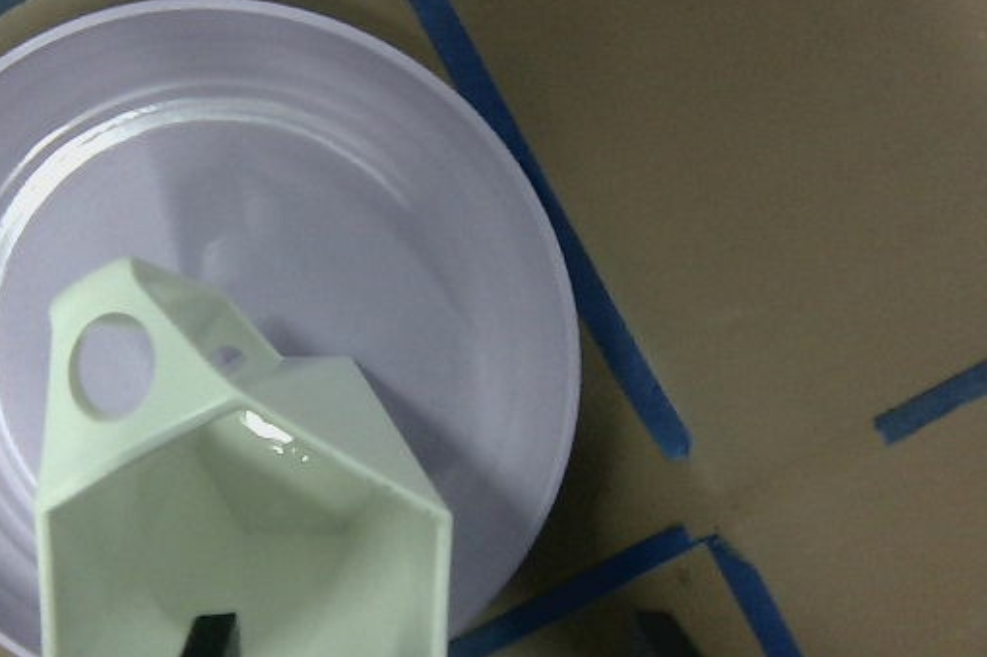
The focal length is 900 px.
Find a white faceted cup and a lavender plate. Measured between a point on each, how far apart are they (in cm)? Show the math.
White faceted cup: pixel (311, 572), depth ≈ 25.2 cm
Lavender plate: pixel (330, 202), depth ≈ 25.6 cm
Difference in the image plane ≈ 10.5 cm
Depth difference = 25.6 - 25.2 = 0.4 cm
Straight-line distance = sqrt(difference in the image plane^2 + depth difference^2) = sqrt(10.5^2 + 0.4^2) = 10.5 cm
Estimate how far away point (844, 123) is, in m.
0.25
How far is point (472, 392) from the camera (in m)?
0.26
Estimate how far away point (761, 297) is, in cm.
26.3
